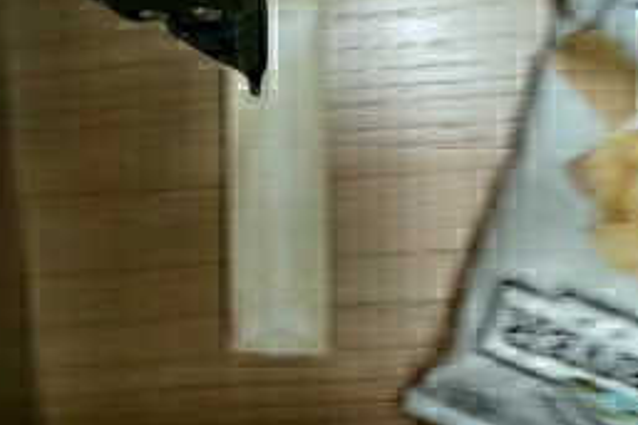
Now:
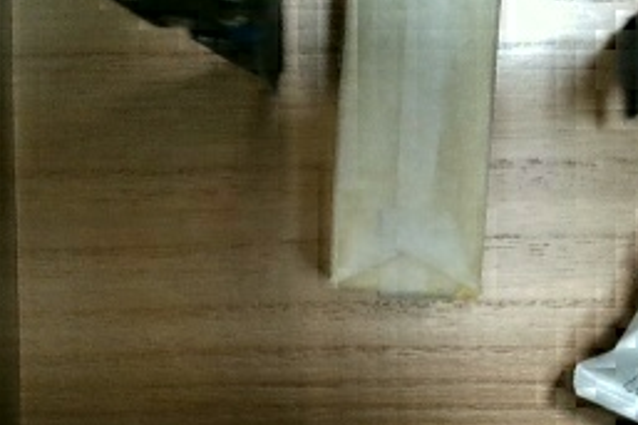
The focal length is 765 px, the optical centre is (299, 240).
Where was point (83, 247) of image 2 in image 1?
[75, 324]
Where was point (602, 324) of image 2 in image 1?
[426, 361]
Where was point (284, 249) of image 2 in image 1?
[211, 320]
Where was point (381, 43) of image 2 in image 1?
[254, 199]
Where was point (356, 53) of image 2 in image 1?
[239, 205]
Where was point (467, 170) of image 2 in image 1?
[313, 276]
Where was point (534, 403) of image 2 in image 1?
[384, 416]
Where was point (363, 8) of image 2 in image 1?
[242, 178]
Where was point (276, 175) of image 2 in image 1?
[203, 270]
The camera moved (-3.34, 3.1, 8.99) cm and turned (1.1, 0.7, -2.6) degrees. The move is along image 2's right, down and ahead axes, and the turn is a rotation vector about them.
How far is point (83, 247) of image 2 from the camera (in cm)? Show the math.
In image 1: (75, 324)
Lens distortion: small
With the camera's turn undone = (75, 324) rotated by (-1.1, -0.7, 2.6) degrees = (60, 329)
Shift in y = 329 − 247 = 82 px
Pixels from centre = 329 − 240 = 89 px
Depth = (focal length × move down − pixels from centre × move ahead) ÷ shift = (765 × 3.1 − 89 × 8.99) ÷ 82 = (2371.5 − 800.11) ÷ 82 = 1571.39 ÷ 82 = 19.2 cm
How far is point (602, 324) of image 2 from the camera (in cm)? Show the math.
In image 1: (426, 361)
Lens distortion: small
With the camera's turn undone = (426, 361) rotated by (-1.1, -0.7, 2.6) degrees = (411, 381)
Shift in x = 411 − 602 = -191 px
Pixels from centre = 411 − 299 = 112 px
Depth = (focal length × move right − pixels from centre × move ahead) ÷ shift = (765 × (-3.34) − 112 × 8.99) ÷ (-191) = (-2555.1 − 1006.88) ÷ (-191) = -3561.98 ÷ (-191) = 18.6 cm
